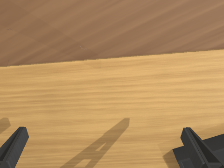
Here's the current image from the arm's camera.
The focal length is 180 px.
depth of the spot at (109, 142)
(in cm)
19.9 cm
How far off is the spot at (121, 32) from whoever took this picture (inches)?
5.4 in
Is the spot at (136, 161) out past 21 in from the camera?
No
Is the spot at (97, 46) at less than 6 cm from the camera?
No
